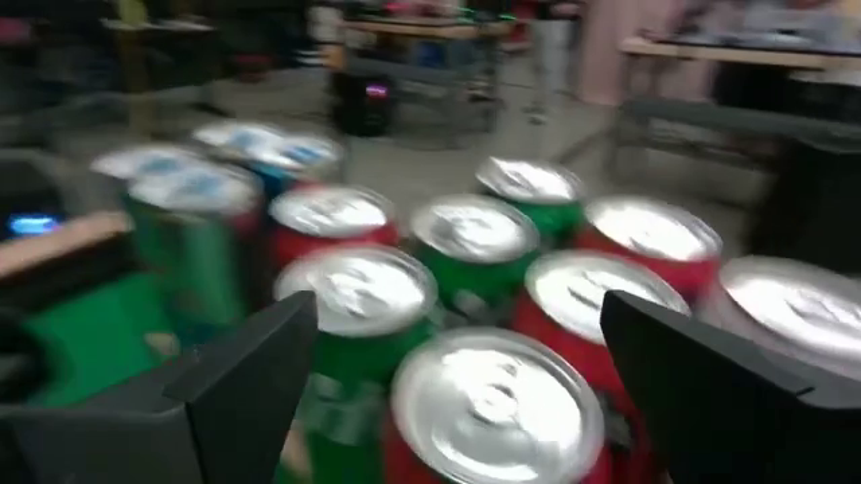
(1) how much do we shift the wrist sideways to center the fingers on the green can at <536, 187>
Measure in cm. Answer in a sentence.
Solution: The TCP must translate sideways to align with the green can at <536, 187>, by 4.8 cm right.
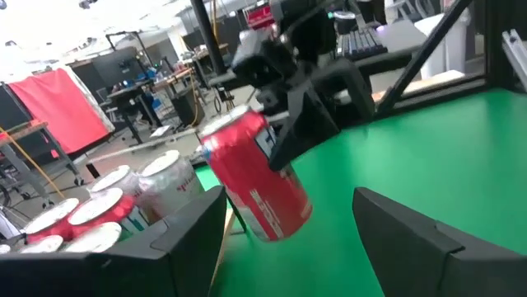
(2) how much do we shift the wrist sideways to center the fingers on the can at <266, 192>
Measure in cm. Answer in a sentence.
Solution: The TCP must translate sideways to align with the can at <266, 192>, by 1.0 cm left.
